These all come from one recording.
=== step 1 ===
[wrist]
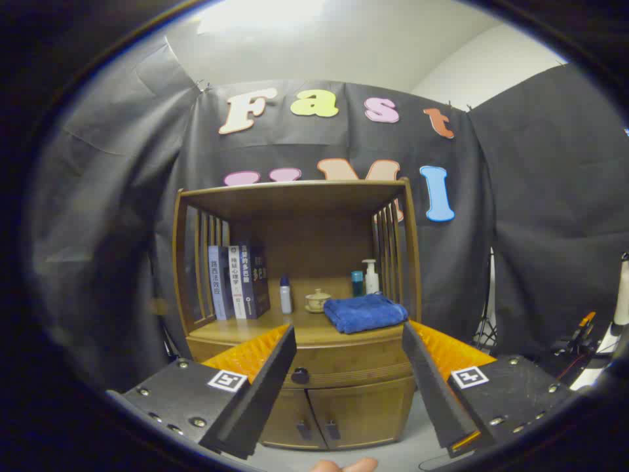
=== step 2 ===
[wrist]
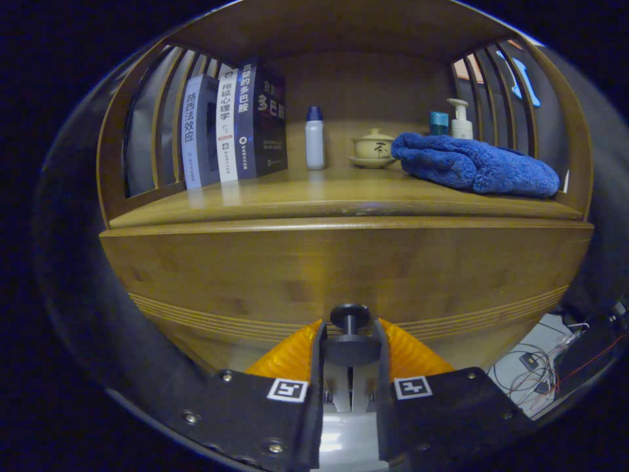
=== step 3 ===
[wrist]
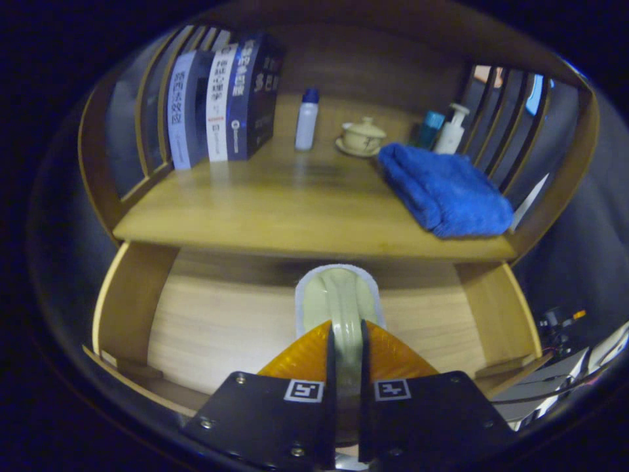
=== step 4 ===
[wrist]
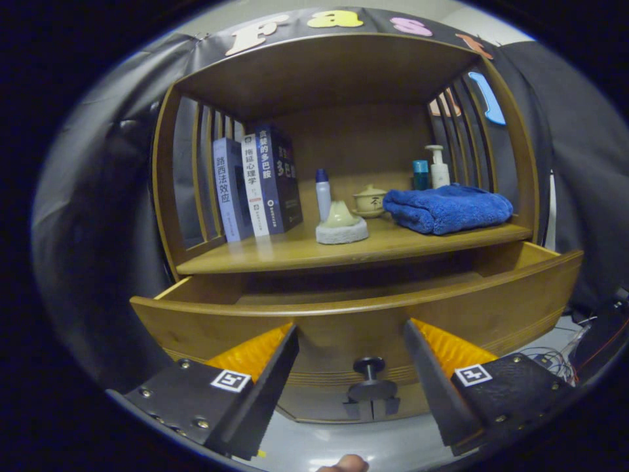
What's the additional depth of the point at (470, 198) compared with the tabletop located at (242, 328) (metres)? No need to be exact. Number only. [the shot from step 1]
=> 0.33
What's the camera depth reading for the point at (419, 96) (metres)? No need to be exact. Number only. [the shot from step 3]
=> 0.33
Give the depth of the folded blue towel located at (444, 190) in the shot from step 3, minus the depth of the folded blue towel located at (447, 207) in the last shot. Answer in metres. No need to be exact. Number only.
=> -0.03
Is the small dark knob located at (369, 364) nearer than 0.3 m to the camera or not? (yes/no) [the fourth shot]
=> Yes
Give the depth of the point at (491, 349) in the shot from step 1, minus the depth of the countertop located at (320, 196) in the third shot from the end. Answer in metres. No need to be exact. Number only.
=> 0.68
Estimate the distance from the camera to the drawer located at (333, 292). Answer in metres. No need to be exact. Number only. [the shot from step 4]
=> 0.37
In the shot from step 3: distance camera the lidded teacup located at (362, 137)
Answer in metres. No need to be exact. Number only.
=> 0.31
